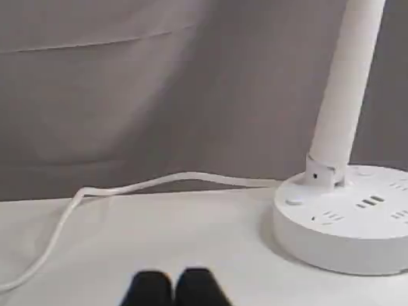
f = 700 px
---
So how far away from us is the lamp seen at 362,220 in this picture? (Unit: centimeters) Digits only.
57
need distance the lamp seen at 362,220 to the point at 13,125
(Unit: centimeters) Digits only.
110
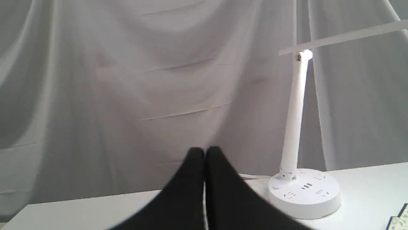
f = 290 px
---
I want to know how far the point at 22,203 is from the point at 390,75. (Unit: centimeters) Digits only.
214
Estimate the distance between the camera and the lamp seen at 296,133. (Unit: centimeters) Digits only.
60
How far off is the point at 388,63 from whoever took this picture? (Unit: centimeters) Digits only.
138
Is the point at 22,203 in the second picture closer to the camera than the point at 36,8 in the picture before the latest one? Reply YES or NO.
NO
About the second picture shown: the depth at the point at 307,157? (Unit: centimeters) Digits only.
133
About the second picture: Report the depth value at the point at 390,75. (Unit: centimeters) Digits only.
138
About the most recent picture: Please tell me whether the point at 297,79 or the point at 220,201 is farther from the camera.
point at 297,79
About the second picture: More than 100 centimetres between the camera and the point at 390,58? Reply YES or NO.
YES
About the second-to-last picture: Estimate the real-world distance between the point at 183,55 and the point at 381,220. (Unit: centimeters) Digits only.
96
